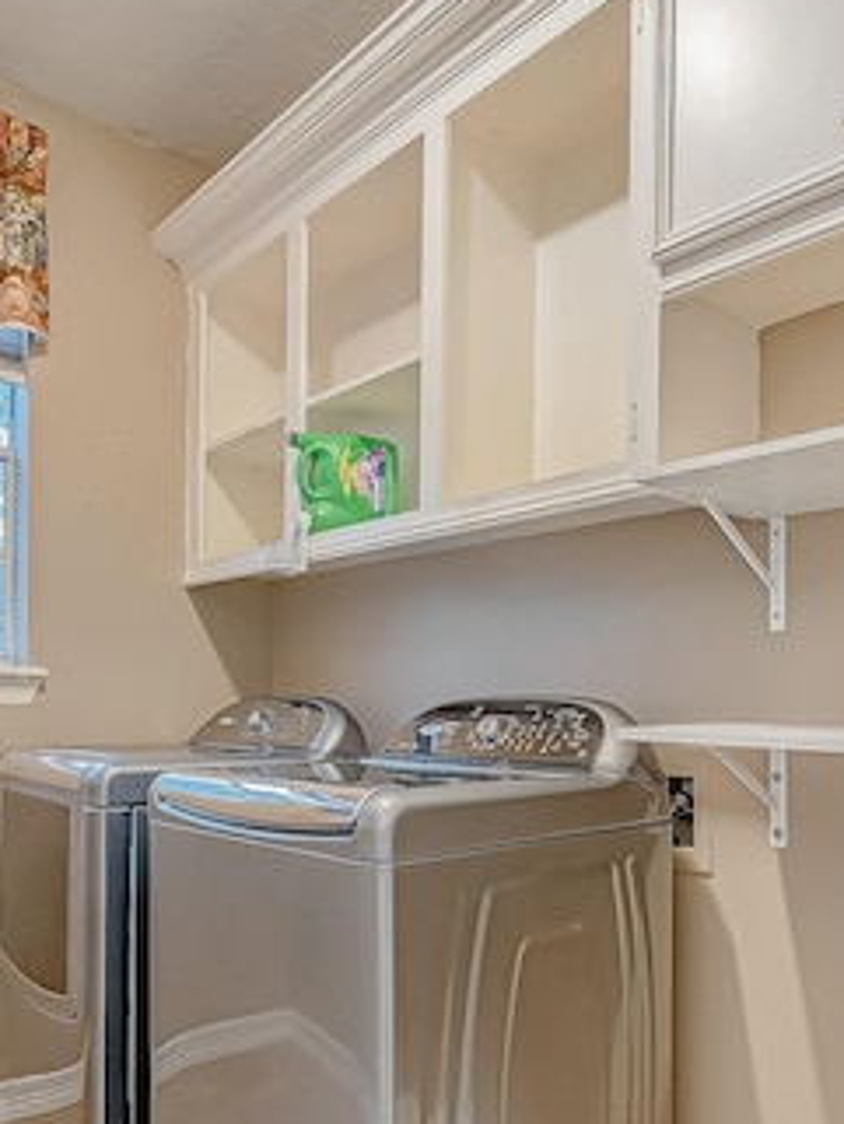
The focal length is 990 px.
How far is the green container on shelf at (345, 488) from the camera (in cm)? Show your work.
Endpoints: (293, 478), (400, 478)
True size ≈ 24.0 cm
Size in pixels = 400 − 293 = 107 px
Distance from the camera = focal length × true size / size in pixels = 990 × 24.0 / 107 = 222.1 cm
